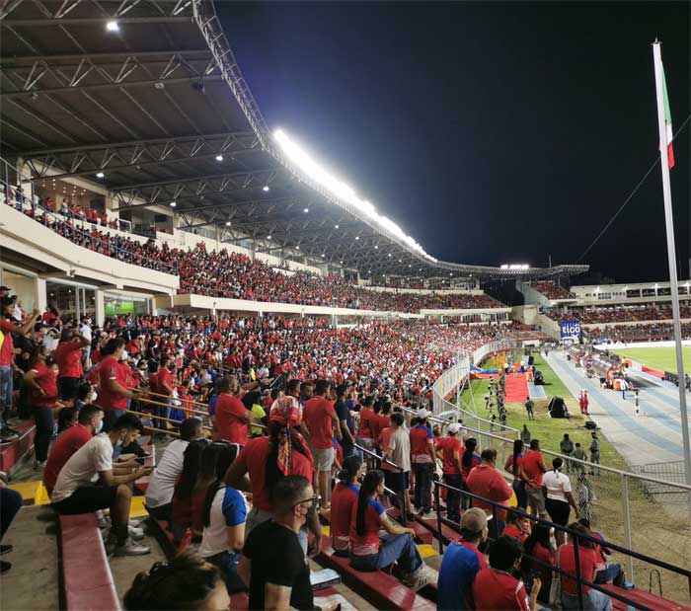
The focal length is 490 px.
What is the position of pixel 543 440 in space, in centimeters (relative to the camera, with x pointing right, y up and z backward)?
(763, -521, -1872)

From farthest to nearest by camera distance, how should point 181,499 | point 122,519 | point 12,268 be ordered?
1. point 12,268
2. point 122,519
3. point 181,499

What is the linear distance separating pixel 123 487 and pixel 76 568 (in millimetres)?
844

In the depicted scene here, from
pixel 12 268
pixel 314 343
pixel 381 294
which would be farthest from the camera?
pixel 381 294

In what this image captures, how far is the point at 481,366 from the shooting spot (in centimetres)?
4594

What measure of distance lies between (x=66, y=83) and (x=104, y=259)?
21.4 feet

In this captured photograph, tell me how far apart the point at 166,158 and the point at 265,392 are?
16.8 meters

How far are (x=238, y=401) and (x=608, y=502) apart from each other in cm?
644

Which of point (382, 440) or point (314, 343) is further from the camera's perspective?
point (314, 343)

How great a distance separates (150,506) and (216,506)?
4.19 feet

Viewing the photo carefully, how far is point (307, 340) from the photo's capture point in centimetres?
2931

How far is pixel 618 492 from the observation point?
7820 millimetres

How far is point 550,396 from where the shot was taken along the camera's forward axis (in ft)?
96.3

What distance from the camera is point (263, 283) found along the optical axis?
1448 inches

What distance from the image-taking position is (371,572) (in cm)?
425

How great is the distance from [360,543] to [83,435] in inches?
111

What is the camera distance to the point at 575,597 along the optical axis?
457 centimetres

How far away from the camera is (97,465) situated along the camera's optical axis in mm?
4391

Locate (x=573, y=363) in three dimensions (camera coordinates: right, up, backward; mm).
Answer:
(21372, -5470, -45625)

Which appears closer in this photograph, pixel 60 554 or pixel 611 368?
pixel 60 554

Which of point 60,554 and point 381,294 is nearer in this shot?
point 60,554

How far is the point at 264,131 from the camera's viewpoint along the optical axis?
23953 millimetres

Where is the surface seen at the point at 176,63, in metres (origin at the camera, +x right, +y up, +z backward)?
(-5.94, 8.49, -17.05)
